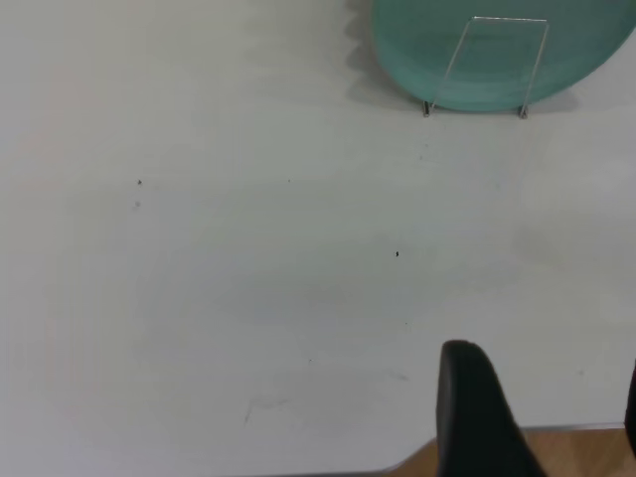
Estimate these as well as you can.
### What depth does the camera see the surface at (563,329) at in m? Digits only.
0.445

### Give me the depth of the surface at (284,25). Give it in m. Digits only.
0.579

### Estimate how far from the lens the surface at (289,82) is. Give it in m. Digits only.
0.547

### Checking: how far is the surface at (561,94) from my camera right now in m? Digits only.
0.547

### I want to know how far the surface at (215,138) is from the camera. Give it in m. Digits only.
0.516

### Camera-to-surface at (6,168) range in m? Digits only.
0.498

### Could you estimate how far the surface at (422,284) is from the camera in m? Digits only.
0.458

